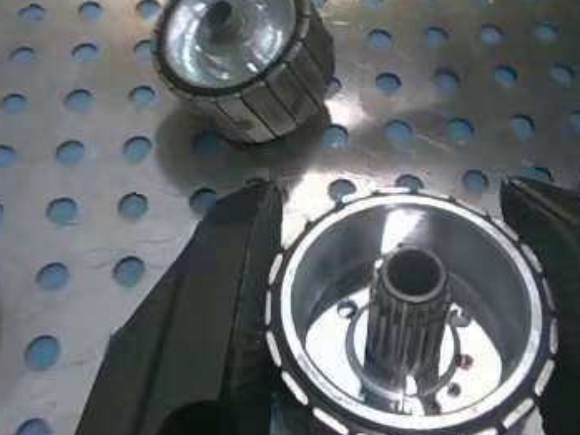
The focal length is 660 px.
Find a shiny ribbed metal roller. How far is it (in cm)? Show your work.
Pixel: (411, 326)
Edge pixels: (279, 372), (552, 314)
Apparent span = √((552 - 279)² + (372 - 314)²) = 279 px
Real span ≈ 3.5 cm
Depth = focal length · real span / apparent span = 660 · 3.5 / 279 = 8.3 cm
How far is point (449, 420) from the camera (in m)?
0.07
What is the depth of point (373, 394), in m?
0.08
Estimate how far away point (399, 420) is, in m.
0.07
